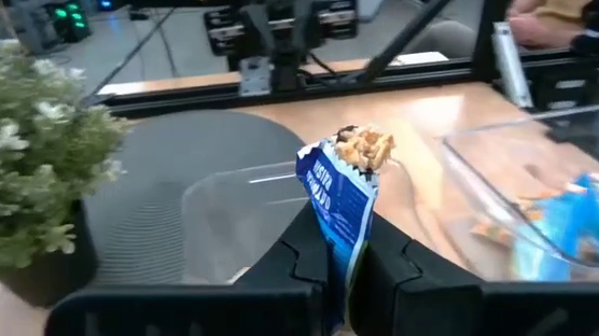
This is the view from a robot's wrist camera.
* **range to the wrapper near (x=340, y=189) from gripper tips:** 3.2 cm.
